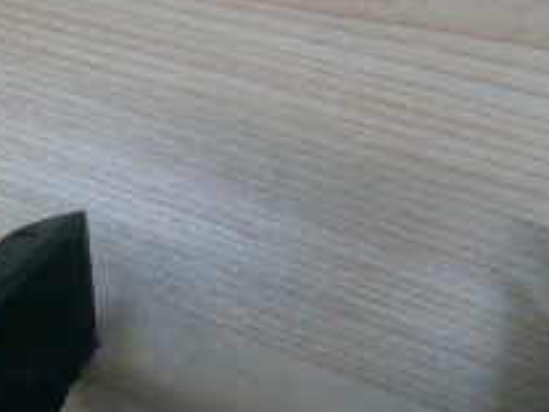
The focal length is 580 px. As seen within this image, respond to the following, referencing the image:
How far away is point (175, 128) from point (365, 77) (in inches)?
1.69

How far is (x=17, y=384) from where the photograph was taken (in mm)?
66

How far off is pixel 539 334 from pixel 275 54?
0.261ft

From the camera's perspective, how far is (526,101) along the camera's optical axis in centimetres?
12.4

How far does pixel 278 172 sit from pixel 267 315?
30 mm

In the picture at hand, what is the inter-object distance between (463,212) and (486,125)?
0.022 m

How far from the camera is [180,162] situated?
117 millimetres

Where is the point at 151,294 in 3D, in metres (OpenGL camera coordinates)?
(-0.022, -0.016, -0.103)

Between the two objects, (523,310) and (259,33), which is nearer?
(523,310)

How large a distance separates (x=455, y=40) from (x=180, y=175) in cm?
7.0

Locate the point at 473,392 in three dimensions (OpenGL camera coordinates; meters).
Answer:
(0.033, -0.031, -0.095)

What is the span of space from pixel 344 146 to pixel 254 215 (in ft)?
0.080

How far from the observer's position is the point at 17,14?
0.450ft

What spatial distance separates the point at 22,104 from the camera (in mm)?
124

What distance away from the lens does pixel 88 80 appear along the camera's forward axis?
0.417 feet

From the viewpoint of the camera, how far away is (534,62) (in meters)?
0.130

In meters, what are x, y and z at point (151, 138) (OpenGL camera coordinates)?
(-0.026, 0.014, -0.120)

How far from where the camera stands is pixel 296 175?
0.115m

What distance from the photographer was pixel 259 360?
0.097 metres

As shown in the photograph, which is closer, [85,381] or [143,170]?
[85,381]

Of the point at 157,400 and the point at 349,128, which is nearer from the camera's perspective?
the point at 157,400
